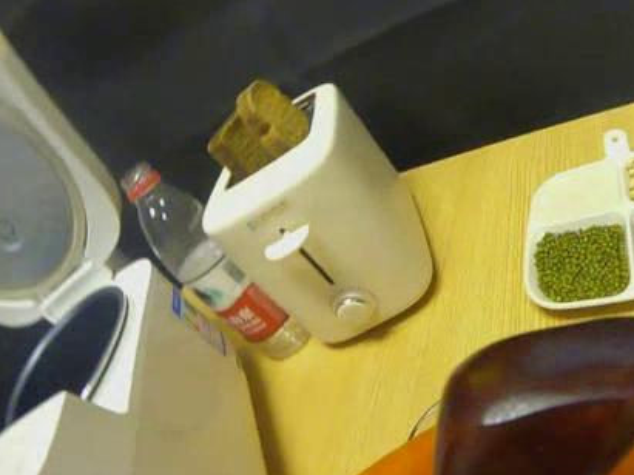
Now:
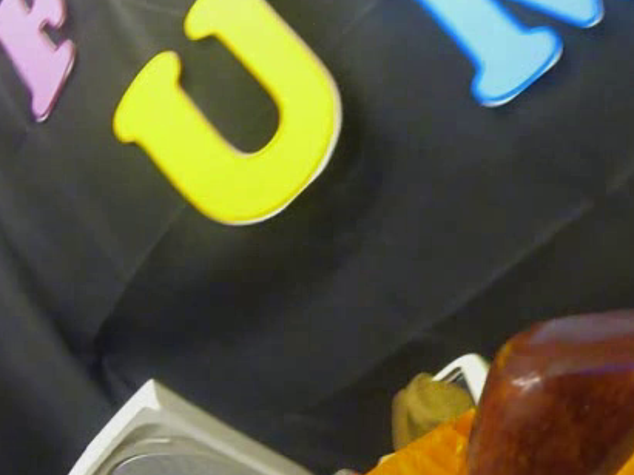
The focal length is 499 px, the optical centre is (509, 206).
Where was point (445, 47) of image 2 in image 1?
out of view
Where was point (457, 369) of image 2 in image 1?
[311, 96]
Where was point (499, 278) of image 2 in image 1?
[386, 40]
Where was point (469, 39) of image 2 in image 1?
out of view
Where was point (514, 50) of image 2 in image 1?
out of view
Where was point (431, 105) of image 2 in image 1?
out of view
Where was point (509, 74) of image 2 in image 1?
out of view
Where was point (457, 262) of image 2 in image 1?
[350, 16]
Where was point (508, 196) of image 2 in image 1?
out of view
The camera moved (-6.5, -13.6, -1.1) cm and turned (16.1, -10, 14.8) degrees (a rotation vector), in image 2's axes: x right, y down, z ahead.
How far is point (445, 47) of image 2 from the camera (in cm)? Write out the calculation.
Match in image 1: out of view, so can't triangulate
Depth by eye ≈ 54.3 cm
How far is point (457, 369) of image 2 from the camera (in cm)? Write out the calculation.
Match in image 1: (311, 96)
Lens distortion: too large to triangulate
Depth by eye ≈ 47.5 cm
